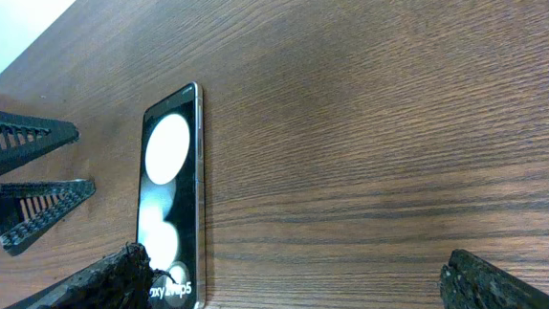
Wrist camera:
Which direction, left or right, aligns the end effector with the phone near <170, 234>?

The answer is left.

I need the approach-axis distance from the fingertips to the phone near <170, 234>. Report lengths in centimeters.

Something like 10.0 cm.

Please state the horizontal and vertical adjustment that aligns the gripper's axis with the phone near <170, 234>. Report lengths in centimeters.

Move 9.2 cm to the left and 7.5 cm down.

